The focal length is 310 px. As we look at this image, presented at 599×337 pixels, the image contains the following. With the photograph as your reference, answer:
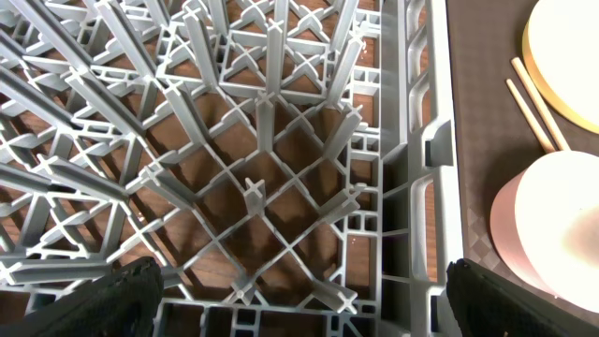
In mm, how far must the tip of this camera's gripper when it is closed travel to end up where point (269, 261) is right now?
141

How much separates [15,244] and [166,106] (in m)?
0.149

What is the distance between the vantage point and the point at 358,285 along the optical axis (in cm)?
24.3

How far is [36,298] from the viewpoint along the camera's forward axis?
20.5 centimetres

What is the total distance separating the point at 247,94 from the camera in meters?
0.270

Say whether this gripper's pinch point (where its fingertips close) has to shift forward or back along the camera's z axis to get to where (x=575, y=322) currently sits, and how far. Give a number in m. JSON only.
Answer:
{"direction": "back", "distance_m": 0.037}

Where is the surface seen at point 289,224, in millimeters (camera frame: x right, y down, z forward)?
(-10, 45, 248)

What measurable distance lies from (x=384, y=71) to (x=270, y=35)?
12.4cm

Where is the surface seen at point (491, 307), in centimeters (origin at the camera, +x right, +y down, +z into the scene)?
(4.7, 3.4, 7.4)

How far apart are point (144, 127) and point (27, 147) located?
87mm

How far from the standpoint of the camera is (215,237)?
0.230m

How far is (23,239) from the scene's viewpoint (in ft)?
0.701

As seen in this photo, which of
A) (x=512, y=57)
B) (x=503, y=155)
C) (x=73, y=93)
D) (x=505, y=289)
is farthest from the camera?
(x=512, y=57)

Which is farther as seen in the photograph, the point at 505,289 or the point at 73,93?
the point at 73,93

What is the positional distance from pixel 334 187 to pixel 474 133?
0.150 metres

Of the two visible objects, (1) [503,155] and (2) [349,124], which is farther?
(1) [503,155]

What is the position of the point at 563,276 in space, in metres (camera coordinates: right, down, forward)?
(0.180, 0.074, 0.207)

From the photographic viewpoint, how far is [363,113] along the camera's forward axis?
286 mm

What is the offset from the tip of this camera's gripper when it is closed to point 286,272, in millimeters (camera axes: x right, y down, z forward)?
(-11, 48, 143)

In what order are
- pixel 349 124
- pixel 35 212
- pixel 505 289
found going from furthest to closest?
pixel 35 212
pixel 349 124
pixel 505 289

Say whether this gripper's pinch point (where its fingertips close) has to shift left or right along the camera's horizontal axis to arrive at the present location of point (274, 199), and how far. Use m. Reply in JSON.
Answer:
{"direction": "left", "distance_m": 0.021}

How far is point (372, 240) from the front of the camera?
249mm

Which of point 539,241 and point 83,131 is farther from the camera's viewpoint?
point 83,131

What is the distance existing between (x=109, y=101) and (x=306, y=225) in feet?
0.548

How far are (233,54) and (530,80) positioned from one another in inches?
11.79

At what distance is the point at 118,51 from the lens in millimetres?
264

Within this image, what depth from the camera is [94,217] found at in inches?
9.17
